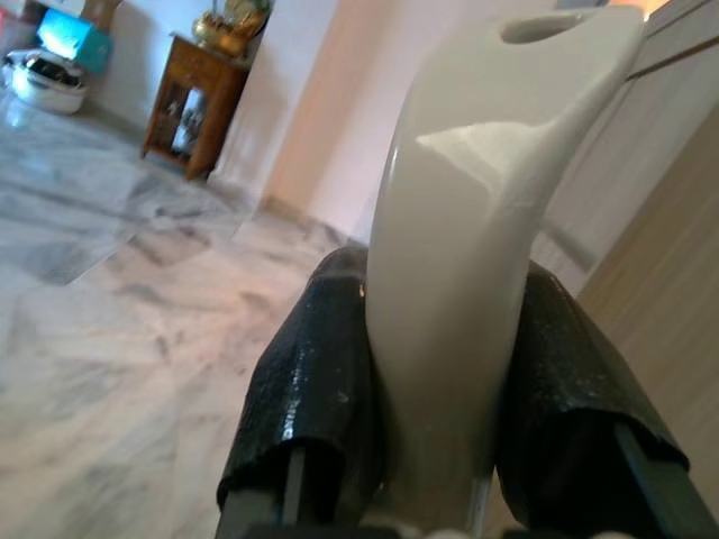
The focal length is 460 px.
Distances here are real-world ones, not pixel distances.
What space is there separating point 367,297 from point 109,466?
3.474 feet

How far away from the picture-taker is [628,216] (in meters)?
0.751

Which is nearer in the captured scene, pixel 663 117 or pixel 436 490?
pixel 436 490

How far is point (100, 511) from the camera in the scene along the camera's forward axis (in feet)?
2.737

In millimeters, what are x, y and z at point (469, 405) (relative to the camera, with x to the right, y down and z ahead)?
(14, 19, 61)

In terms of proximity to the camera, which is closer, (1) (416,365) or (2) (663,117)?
(1) (416,365)

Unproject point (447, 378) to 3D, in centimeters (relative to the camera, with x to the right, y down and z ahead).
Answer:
(1.1, 1.5, 6.0)

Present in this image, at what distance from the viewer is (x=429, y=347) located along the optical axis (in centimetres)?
5.8

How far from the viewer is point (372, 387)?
6.3 cm

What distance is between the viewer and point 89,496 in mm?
848

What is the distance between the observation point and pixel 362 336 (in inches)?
2.41

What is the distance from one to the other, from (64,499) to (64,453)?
0.092 m

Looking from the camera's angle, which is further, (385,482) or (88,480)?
(88,480)

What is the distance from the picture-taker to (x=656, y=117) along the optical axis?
0.805 metres

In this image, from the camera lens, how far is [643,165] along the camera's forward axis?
2.577 ft

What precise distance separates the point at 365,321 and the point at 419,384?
11mm

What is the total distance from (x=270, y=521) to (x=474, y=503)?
3.1cm

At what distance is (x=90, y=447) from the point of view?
92.1cm

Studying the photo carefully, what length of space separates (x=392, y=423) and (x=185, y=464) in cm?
107.6

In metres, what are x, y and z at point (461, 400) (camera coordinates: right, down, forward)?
(0.013, 0.018, 0.061)
